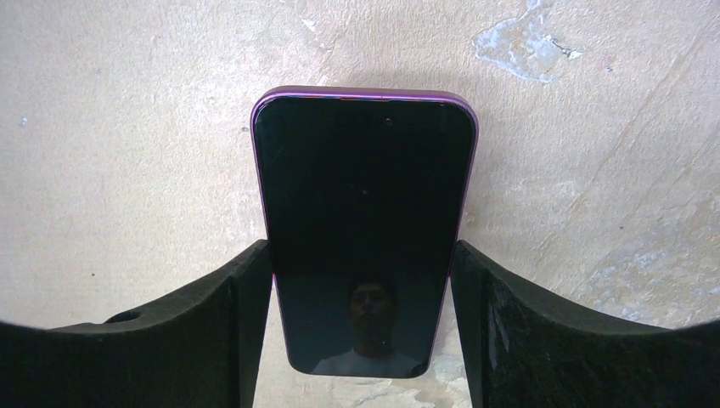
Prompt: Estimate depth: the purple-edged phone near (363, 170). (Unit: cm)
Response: About 12.2 cm.

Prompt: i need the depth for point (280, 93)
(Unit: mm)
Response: About 111 mm.

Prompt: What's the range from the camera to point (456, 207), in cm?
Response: About 12.9 cm.

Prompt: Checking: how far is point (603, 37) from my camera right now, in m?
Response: About 0.130 m.

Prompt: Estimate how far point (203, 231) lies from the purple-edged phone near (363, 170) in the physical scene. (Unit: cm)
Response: About 10.9 cm.

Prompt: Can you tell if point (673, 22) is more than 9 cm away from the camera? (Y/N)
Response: Y.

